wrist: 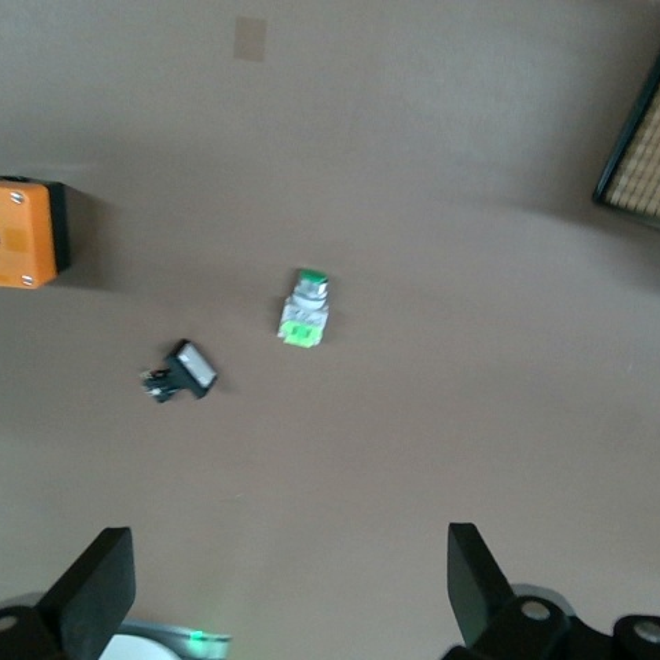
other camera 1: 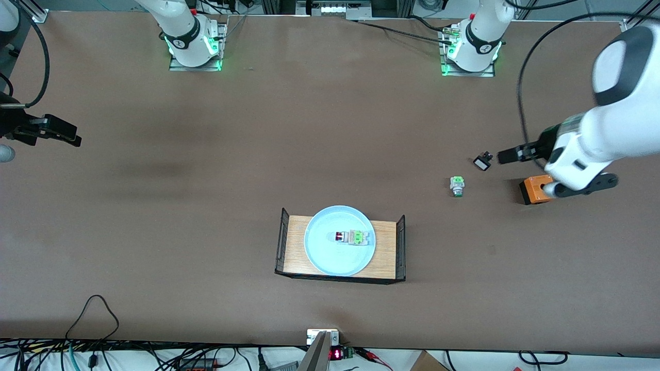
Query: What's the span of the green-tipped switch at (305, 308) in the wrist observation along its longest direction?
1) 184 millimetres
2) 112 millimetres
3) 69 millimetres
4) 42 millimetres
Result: 3) 69 millimetres
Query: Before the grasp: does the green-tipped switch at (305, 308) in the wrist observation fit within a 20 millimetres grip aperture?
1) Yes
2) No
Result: 2) No
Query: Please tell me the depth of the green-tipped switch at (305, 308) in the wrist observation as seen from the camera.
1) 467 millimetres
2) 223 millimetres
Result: 1) 467 millimetres
